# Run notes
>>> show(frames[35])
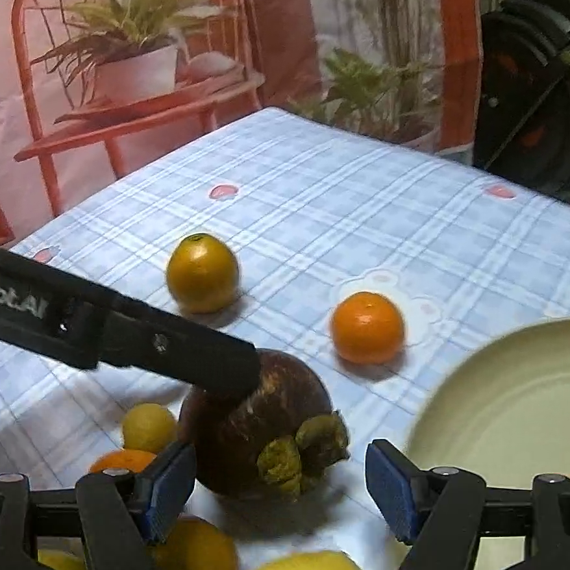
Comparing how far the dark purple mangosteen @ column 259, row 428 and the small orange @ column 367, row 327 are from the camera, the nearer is the dark purple mangosteen.
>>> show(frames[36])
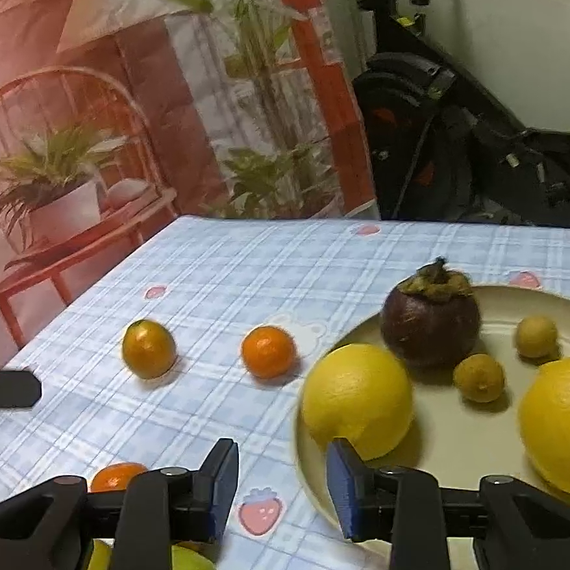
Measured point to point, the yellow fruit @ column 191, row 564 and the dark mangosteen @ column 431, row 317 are 17.3 cm apart.
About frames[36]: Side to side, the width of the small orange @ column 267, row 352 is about 3.6 cm.
